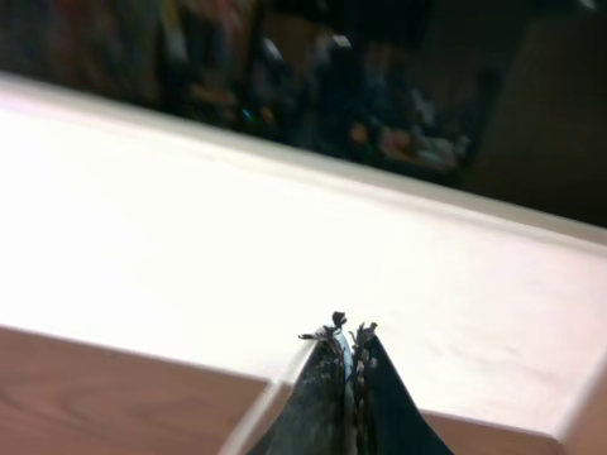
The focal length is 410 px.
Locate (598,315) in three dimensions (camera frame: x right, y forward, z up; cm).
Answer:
(46.1, 59.8, -13.8)

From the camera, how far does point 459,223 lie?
55.4cm

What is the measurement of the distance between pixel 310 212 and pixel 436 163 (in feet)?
0.661

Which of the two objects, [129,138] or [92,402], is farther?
[92,402]

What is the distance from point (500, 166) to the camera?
583mm

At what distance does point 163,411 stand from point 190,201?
30.7 centimetres

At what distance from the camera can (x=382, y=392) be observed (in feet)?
0.215

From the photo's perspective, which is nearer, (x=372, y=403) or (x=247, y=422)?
(x=372, y=403)

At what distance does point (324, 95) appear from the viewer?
22.29 inches

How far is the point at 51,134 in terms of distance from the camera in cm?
54.8

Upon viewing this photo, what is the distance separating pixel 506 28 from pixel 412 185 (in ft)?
0.789

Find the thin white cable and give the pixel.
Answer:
(347, 351)

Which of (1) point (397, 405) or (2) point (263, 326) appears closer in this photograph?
(1) point (397, 405)

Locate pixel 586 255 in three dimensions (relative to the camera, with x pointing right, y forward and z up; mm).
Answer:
(413, 561, -42)

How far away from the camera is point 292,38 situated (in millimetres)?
544

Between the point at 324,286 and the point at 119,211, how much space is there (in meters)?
0.302

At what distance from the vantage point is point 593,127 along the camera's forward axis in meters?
0.552

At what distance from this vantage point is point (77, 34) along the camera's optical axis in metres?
0.551
